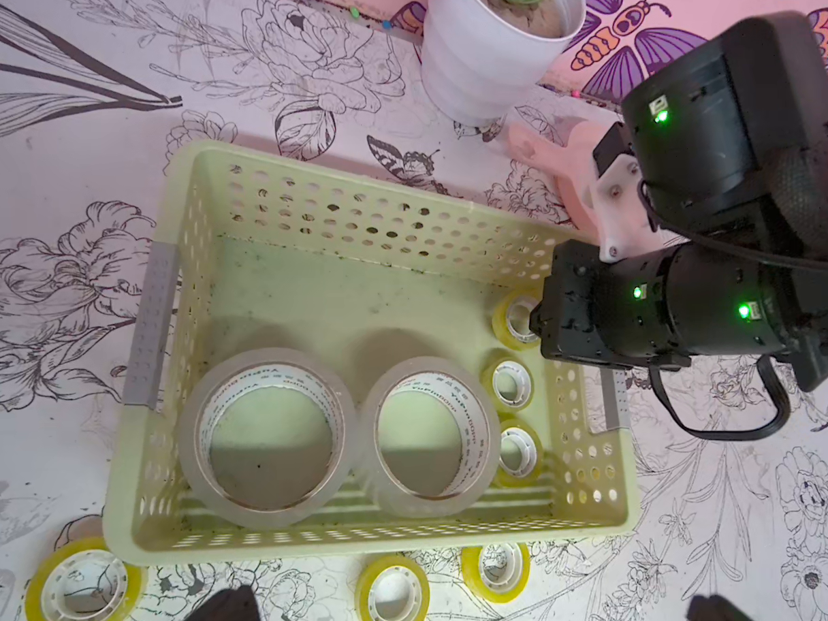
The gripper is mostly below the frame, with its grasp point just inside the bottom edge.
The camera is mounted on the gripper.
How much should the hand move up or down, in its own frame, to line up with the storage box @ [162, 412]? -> 0.040 m down.
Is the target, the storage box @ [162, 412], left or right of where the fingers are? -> Left.
